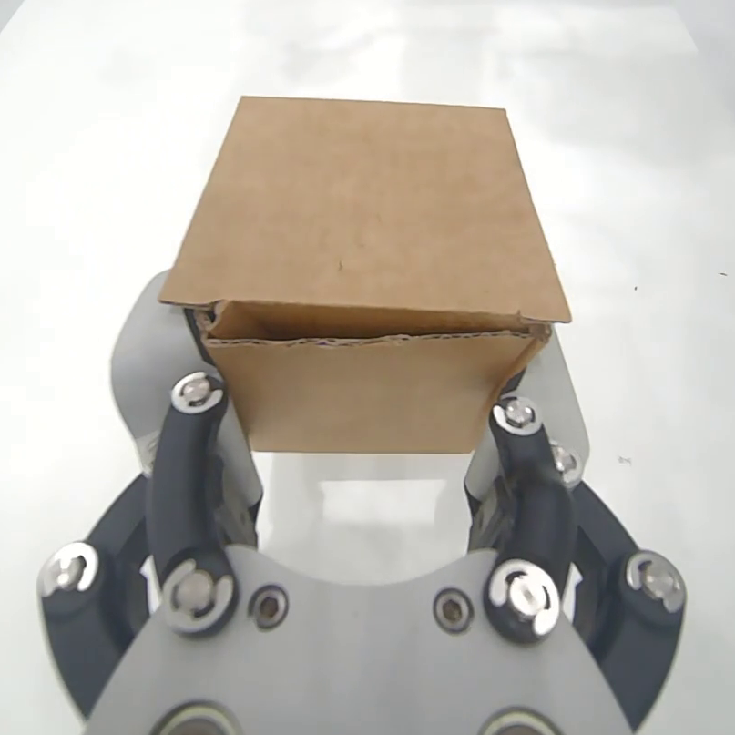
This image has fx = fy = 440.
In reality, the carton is 82 millimetres wide.
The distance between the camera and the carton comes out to 100 millimetres.
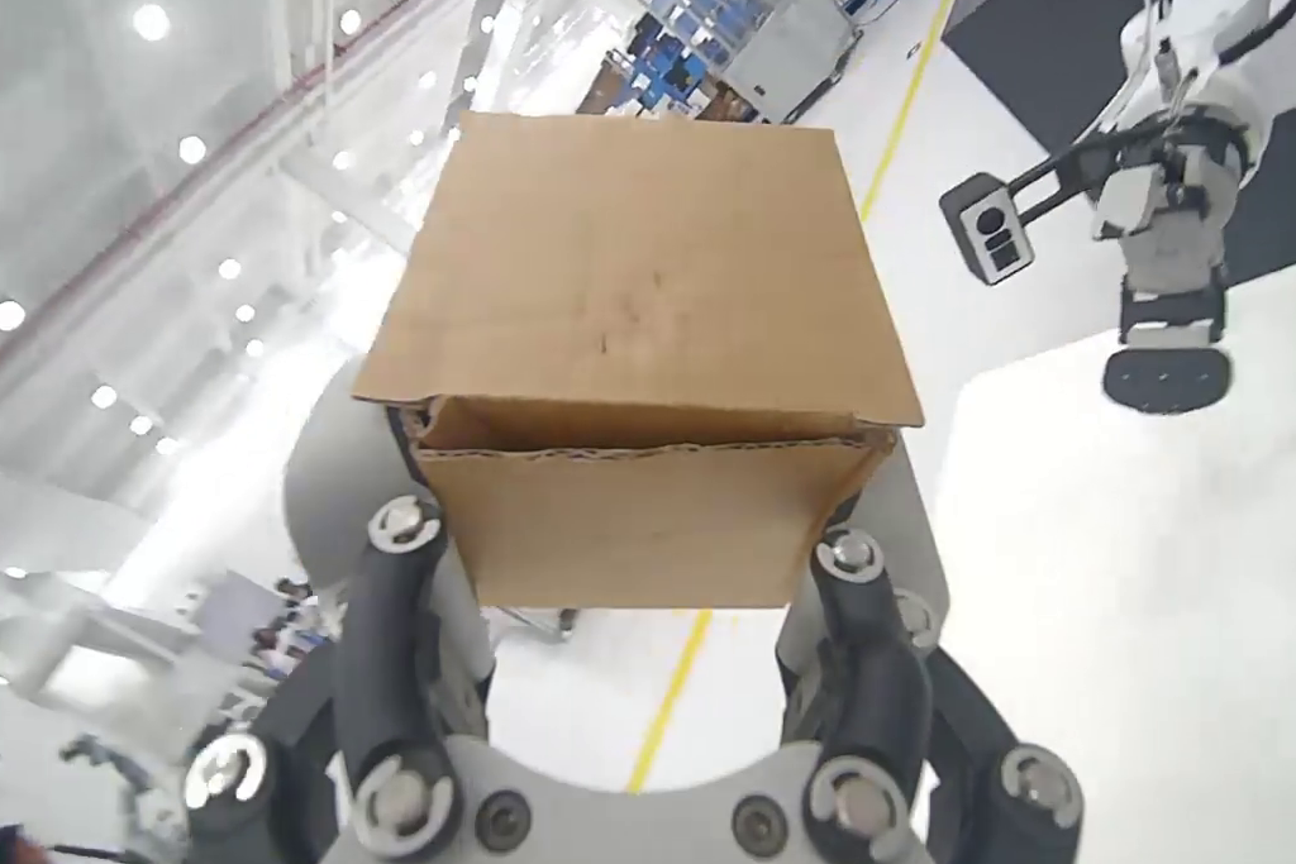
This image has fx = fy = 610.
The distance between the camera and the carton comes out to 94 millimetres.
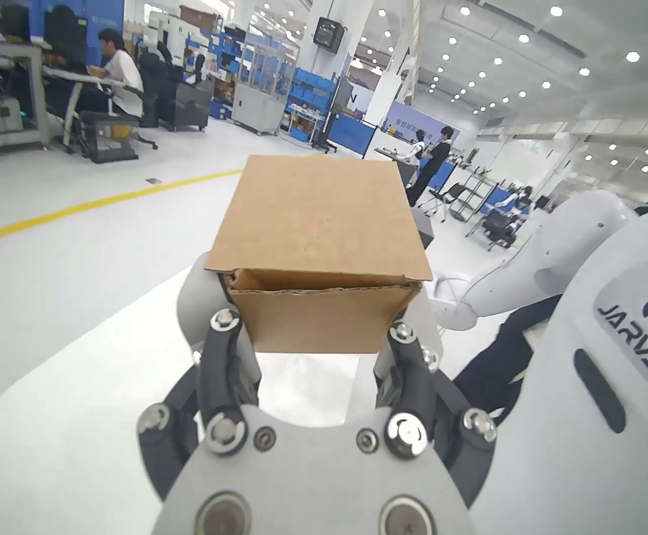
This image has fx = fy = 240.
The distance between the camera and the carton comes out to 96 millimetres.
